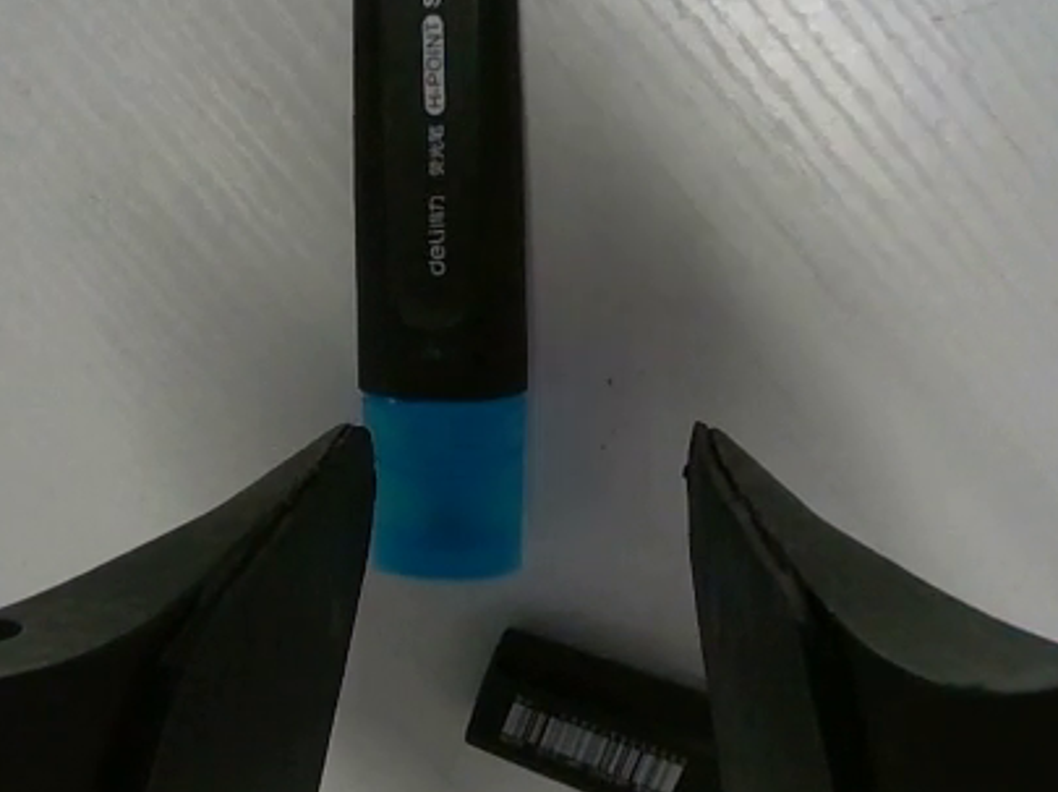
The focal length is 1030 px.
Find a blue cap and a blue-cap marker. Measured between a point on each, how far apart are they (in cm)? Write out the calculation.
Blue cap: pixel (450, 456), depth ~ 16.4 cm
Blue-cap marker: pixel (440, 61), depth ~ 15.0 cm
Gap in the image plane ~ 6.0 cm
Depth gap = 16.4 - 15.0 = 1.4 cm
Distance = sqrt(gap in the image plane**2 + depth gap**2) = sqrt(6.0**2 + 1.4**2) = 6.2 cm
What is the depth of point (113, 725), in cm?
6.7
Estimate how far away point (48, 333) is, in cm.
17.8
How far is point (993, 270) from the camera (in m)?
0.168
